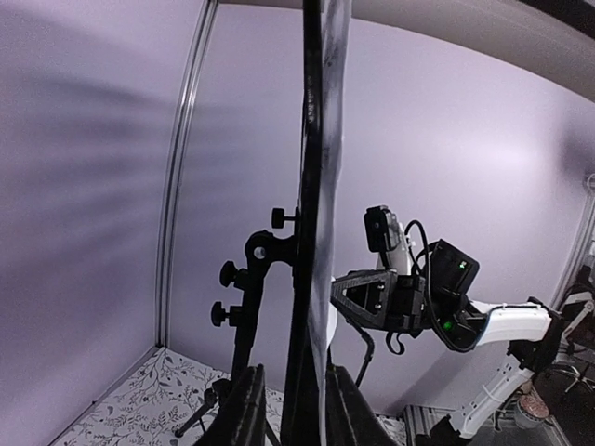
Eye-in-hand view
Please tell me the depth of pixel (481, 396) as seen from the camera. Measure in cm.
49.0cm

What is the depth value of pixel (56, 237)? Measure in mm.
412mm

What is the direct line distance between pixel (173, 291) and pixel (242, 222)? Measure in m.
0.288m

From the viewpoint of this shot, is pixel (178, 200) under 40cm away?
No

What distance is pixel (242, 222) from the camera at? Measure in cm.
73.2cm

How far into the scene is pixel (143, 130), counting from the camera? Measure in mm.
588mm

